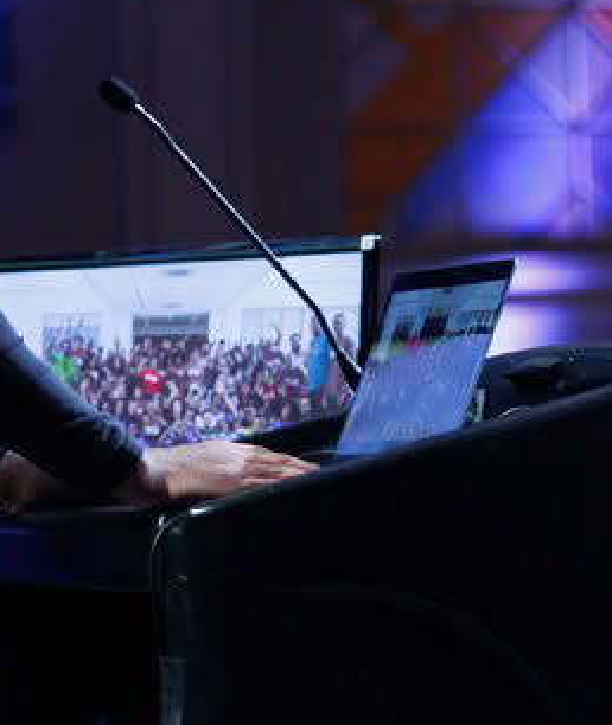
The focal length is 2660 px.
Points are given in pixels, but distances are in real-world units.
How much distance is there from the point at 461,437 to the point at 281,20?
8.75 metres

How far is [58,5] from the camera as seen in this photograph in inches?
401

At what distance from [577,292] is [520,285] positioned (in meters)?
0.28

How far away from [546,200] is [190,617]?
29.9 ft

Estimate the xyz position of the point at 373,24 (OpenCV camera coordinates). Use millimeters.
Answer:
(268, -1345, 10554)

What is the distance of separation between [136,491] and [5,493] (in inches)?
10.3

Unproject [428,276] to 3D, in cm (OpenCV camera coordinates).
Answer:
(9, -6, 200)

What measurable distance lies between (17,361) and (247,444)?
0.23 metres

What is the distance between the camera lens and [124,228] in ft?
33.3

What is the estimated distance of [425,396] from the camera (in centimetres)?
187

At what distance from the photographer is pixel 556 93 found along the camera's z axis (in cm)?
1073

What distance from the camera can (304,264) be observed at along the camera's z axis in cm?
236

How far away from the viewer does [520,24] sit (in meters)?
10.7

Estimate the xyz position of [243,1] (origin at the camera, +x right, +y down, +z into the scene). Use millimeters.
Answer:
(-246, -1403, 10301)

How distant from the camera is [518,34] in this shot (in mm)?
10684

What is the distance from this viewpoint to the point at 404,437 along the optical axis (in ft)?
6.10

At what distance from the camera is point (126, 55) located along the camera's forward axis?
33.5 feet

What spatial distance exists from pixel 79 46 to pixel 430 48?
1.43 metres
